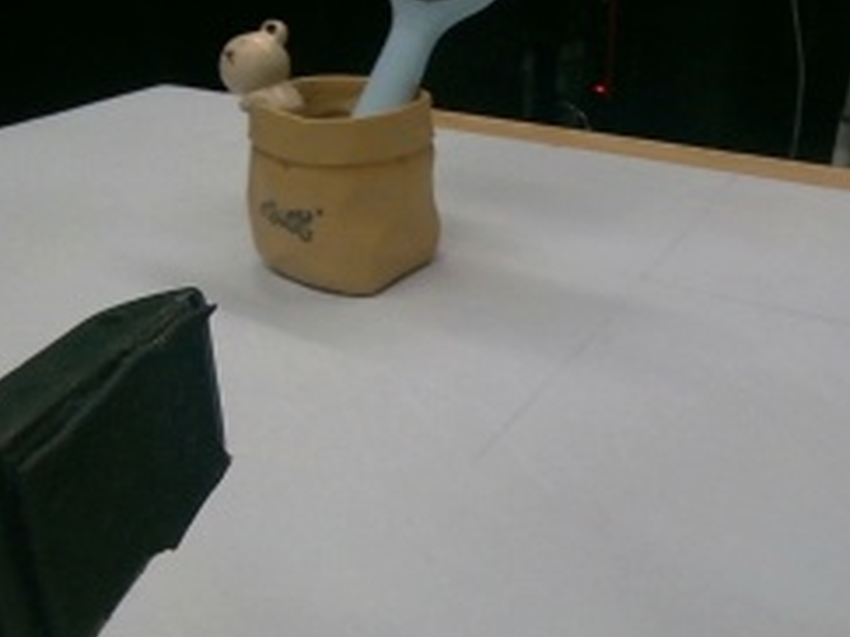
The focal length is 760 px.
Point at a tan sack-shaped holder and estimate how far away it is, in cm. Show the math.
Position in the image: (344, 218)
Opposite edges: (250, 185), (431, 185)
Apparent span = 431 - 250 = 181 px
Physical span ≈ 7.7 cm
Depth = focal length × physical span / apparent span = 760 × 7.7 / 181 = 32.3 cm
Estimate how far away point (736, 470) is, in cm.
22.7
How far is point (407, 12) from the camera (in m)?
0.316
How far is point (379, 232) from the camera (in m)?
0.313
